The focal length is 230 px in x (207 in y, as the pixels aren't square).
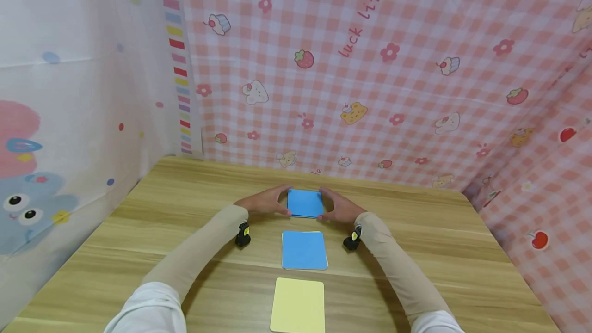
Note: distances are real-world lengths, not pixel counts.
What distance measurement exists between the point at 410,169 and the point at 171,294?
69.1 centimetres

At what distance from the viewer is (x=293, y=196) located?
0.671m

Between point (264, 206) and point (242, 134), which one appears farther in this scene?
point (242, 134)

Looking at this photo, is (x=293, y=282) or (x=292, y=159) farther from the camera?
(x=292, y=159)

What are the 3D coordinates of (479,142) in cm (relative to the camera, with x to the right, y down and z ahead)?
(49.7, -7.4, 63.3)

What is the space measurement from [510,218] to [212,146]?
2.859ft

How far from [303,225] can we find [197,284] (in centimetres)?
26.9

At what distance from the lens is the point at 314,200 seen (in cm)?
67.4

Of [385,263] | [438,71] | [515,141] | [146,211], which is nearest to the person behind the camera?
[385,263]

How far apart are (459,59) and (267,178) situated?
0.583 metres

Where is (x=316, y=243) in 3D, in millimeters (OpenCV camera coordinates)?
(45, 206, 556)

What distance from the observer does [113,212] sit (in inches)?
22.29

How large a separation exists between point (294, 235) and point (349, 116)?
367 millimetres

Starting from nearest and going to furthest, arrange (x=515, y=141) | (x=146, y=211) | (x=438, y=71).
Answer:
(x=438, y=71) → (x=146, y=211) → (x=515, y=141)

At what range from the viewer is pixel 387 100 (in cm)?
57.6

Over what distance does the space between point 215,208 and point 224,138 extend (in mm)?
235

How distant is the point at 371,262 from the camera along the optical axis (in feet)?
1.753

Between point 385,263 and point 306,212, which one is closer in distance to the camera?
point 385,263

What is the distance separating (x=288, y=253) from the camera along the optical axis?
1.733 feet

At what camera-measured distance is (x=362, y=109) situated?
0.592 m

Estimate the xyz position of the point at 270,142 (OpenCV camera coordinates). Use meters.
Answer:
(-0.082, -0.079, 0.693)

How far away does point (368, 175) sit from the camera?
0.755 m

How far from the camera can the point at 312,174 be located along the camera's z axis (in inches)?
30.09
